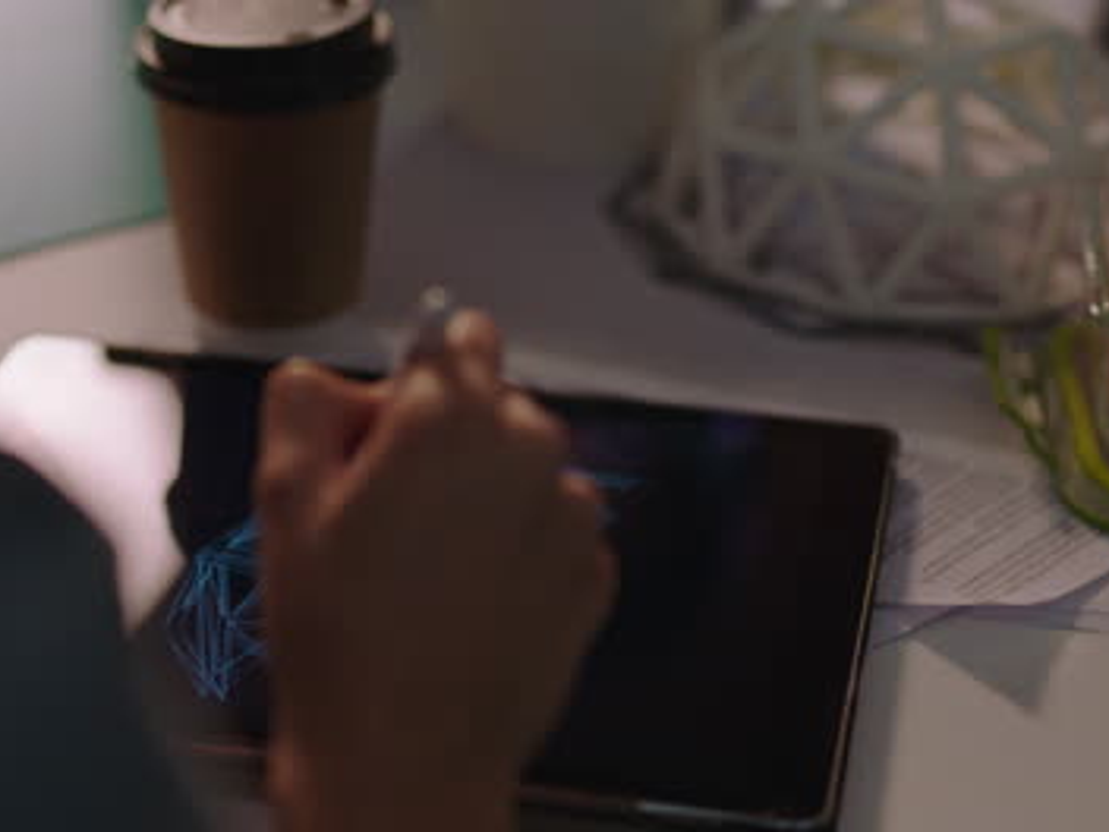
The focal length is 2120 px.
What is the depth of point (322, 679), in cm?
47.9
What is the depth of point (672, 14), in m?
0.875
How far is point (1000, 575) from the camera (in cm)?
67.4
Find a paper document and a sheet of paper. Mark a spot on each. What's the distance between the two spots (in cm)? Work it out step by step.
Paper document: at (984, 534), depth: about 69.2 cm
Sheet of paper: at (92, 449), depth: about 69.2 cm
Gap across the image: about 29.2 cm
Depth gap = 69.2 - 69.2 = 0.0 cm
Total distance = sqrt(gap across the image^2 + depth gap^2) = sqrt(29.2^2 + 0.0^2) = 29.2 cm
